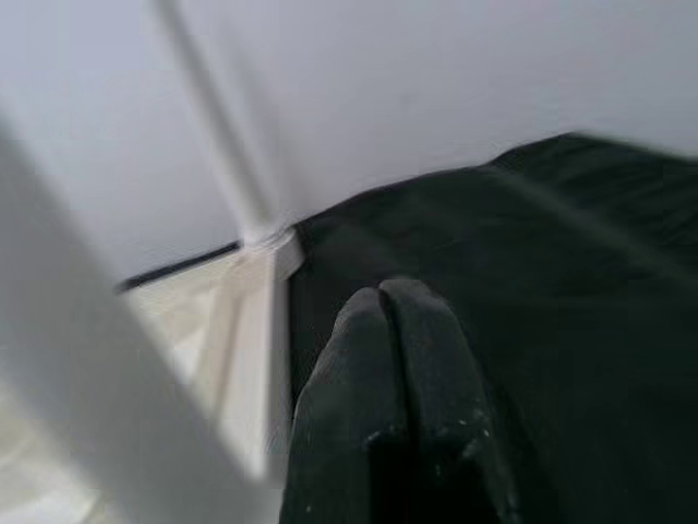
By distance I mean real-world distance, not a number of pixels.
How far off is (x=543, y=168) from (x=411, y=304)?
1.523 feet

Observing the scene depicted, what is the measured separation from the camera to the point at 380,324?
0.072m

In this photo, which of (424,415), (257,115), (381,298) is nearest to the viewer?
(424,415)

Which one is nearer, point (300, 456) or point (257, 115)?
point (300, 456)

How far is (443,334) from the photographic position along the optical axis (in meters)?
0.069

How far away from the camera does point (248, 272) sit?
0.384 metres

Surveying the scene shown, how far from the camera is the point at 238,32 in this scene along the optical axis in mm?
416

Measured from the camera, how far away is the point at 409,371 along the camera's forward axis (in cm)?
6.3

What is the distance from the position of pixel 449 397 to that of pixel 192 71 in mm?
364

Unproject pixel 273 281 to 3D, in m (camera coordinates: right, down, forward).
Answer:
(-0.065, 0.021, 0.378)

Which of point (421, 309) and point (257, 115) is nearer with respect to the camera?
point (421, 309)

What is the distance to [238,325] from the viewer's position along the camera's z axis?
0.351 meters

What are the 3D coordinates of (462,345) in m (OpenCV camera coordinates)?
(0.018, 0.014, 0.068)

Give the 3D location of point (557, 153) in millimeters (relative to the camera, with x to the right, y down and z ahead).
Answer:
(239, -118, 503)

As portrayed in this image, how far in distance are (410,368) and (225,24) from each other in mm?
427

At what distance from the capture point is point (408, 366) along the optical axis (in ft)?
0.211

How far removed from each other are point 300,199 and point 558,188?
0.299m

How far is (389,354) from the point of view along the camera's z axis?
6.6 cm

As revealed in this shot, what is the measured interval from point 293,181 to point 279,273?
19.8cm

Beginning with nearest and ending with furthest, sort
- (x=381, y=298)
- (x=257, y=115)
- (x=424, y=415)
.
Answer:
(x=424, y=415) < (x=381, y=298) < (x=257, y=115)

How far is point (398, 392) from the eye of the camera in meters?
0.061

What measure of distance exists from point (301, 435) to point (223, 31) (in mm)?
428
